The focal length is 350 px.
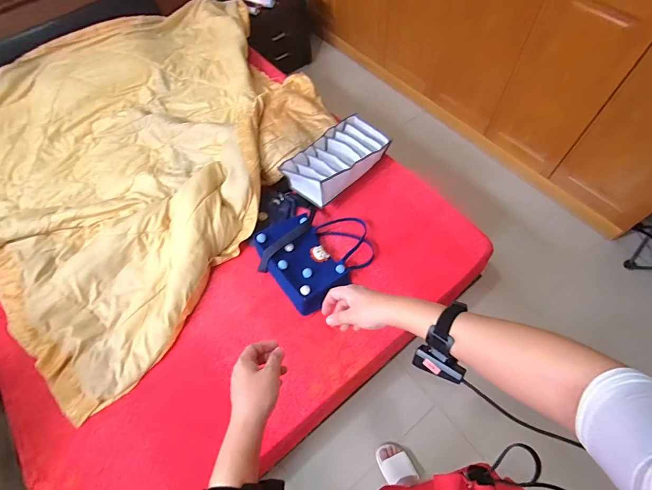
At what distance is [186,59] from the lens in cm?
184.4

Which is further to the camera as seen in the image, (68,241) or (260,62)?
(260,62)

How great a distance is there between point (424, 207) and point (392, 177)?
0.18 m

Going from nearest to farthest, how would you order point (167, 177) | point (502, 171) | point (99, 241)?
point (99, 241) < point (167, 177) < point (502, 171)

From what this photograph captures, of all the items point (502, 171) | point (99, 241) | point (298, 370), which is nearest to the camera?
point (298, 370)

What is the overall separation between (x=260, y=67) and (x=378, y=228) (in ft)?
3.68

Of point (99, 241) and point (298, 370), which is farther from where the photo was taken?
point (99, 241)

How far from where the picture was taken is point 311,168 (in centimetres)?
125.7

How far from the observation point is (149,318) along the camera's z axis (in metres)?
1.11

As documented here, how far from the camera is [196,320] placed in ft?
3.73

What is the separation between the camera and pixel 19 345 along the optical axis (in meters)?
1.11

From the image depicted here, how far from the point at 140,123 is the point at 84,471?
4.382 feet

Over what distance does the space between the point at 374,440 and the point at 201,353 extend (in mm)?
806

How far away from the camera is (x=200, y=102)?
5.460 ft

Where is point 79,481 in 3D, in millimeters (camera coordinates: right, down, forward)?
(-657, 630, 930)

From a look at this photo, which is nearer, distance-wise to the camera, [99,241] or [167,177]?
[99,241]

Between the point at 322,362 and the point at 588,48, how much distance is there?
1.59m

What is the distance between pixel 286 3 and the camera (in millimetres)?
2173

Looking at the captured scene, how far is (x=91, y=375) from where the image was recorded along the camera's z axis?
41.10 inches

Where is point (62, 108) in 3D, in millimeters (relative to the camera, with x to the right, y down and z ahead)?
(-1265, -654, 1671)

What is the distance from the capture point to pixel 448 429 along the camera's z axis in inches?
53.31

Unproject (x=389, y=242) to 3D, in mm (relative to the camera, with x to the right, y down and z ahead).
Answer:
(225, -10, 1231)

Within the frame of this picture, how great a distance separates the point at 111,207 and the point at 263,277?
0.68 meters
